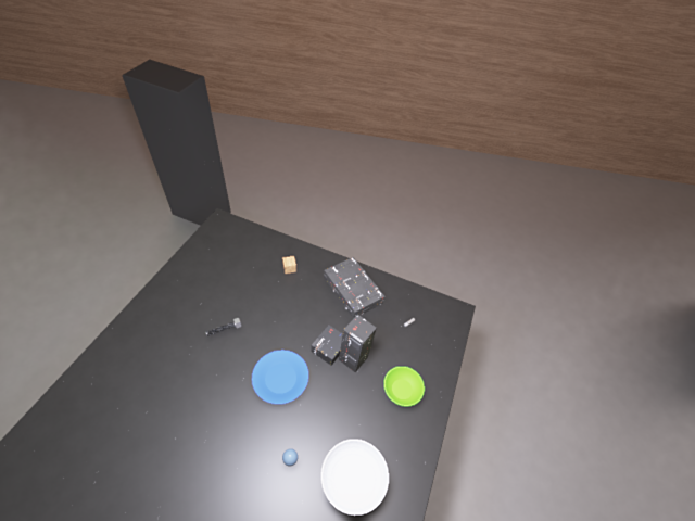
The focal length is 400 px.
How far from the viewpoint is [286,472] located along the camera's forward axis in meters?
1.075

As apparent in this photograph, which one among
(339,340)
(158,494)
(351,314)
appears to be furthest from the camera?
(351,314)

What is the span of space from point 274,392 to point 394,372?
1.246 ft

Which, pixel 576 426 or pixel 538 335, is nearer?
pixel 576 426

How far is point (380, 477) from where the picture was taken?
1.067 meters

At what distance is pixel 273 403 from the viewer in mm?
1165

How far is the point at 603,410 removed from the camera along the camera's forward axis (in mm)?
2000

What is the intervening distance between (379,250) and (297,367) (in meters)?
1.395

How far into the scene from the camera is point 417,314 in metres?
1.427

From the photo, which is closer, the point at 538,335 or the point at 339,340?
the point at 339,340

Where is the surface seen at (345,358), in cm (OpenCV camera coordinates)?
(-0.5, 31.0, 124.8)

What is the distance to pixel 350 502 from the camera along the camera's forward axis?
40.82 inches

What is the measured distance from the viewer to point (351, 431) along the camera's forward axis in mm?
1157

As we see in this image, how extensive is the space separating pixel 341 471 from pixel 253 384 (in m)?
0.353

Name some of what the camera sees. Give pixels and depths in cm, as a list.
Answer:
- plate (280, 377): 123.5 cm
- box (356, 343): 113.2 cm
- bowl (404, 385): 125.2 cm

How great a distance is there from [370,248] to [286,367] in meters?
1.397

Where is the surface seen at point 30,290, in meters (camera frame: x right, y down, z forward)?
(-1.715, 0.162, 2.144)

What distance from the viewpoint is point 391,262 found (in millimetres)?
2485
